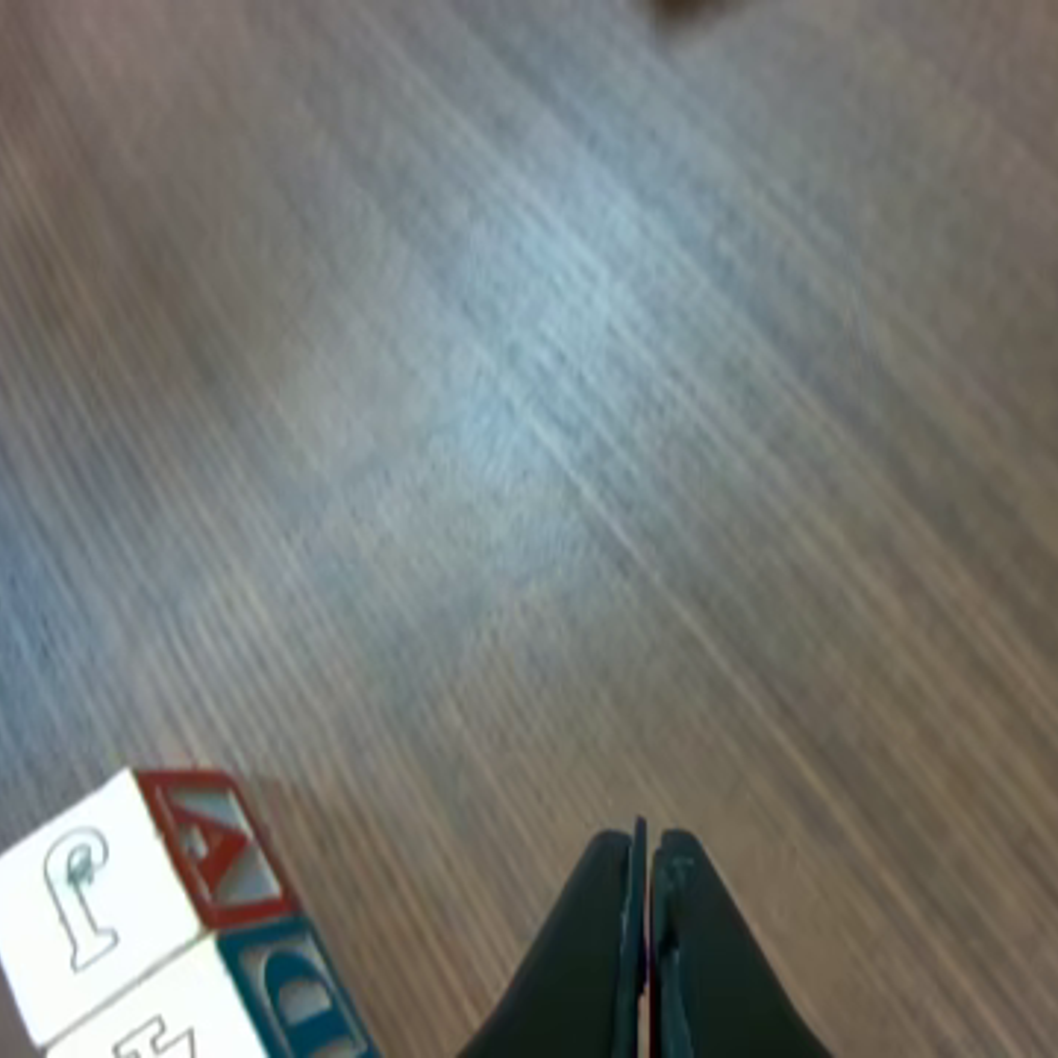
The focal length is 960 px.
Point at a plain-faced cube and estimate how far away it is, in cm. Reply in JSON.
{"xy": [148, 868], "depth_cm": 14.4}
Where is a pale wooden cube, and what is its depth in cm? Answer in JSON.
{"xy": [248, 1000], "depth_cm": 13.8}
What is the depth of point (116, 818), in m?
0.147
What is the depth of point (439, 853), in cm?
16.7
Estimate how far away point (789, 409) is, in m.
0.181
